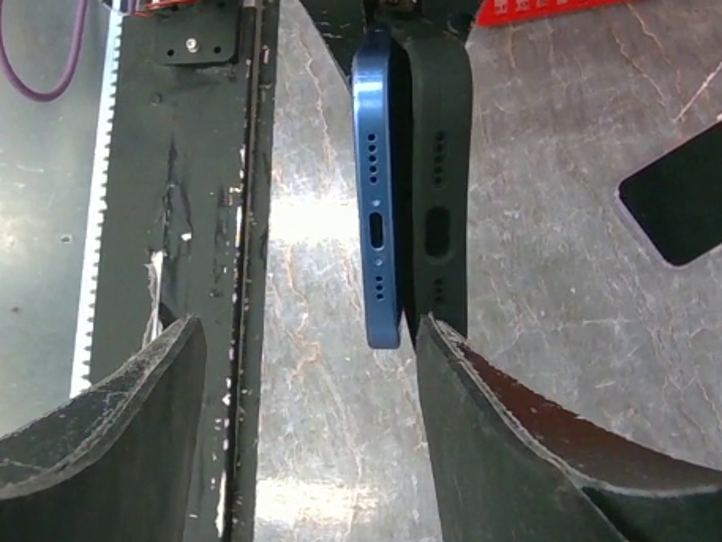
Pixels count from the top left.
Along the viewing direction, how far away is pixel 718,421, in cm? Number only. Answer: 45.1
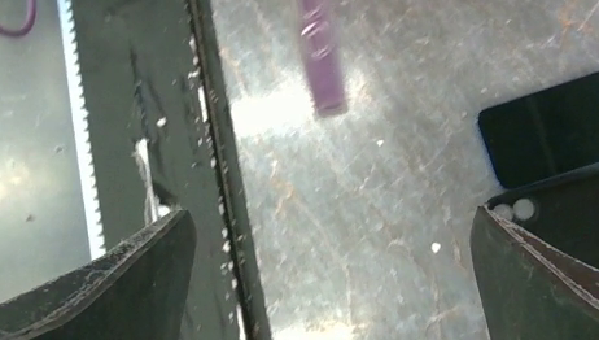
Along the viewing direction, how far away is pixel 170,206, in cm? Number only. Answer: 50.5
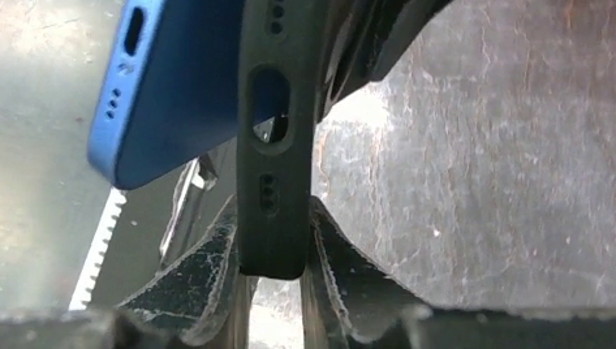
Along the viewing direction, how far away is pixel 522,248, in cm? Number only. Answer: 43.8
